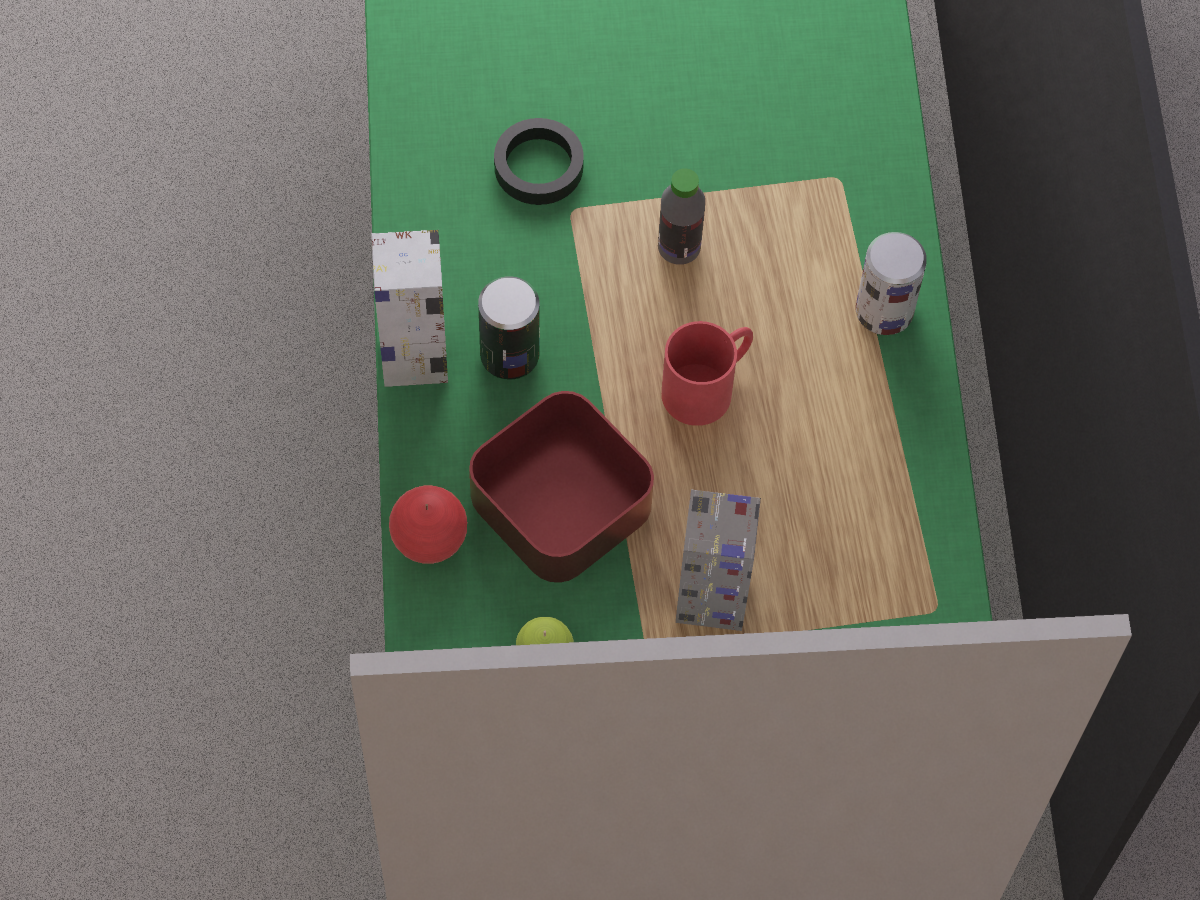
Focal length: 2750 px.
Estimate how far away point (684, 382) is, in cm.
294.8
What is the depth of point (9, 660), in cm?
378.8
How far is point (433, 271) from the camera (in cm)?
286.4
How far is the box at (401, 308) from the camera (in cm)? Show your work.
Actual size ≈ 6.9 cm
Edges: (376, 310), (442, 306)
Size in pixels = sqrt((442 - 376)^2 + (310 - 306)^2) = 66 px
Distance from the camera = focal length * actual size / size in pixels = 2750 * 6.9 / 66 = 287.5 cm
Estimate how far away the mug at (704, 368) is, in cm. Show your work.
Actual size ≈ 11.5 cm
Edges: (697, 425), (711, 323)
Size in pixels = sqrt((711 - 697)^2 + (425 - 323)^2) = 103 px
Distance from the camera = focal length * actual size / size in pixels = 2750 * 11.5 / 103 = 307.0 cm
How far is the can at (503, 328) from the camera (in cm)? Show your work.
Actual size ≈ 6.4 cm
Edges: (479, 328), (538, 328)
Size in pixels = 538 - 479 = 59 px
Distance from the camera = focal length * actual size / size in pixels = 2750 * 6.4 / 59 = 298.3 cm
